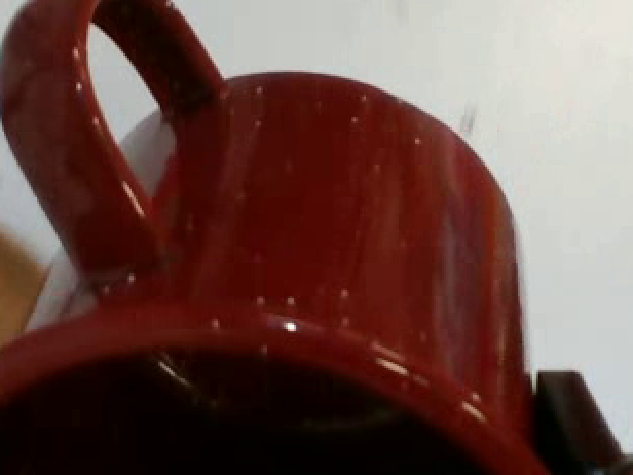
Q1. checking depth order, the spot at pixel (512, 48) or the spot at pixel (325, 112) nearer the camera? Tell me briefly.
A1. That would be the spot at pixel (325, 112).

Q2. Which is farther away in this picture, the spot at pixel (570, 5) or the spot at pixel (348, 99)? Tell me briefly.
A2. The spot at pixel (570, 5) is further away.

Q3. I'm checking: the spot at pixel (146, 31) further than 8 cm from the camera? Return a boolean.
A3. True

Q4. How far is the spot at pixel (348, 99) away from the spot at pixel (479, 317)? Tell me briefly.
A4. ~4.6 cm

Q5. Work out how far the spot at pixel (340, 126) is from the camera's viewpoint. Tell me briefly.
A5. Maybe 17.8 cm.

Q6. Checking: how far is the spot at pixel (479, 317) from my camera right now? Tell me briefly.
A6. It's roughly 15.6 cm from the lens.

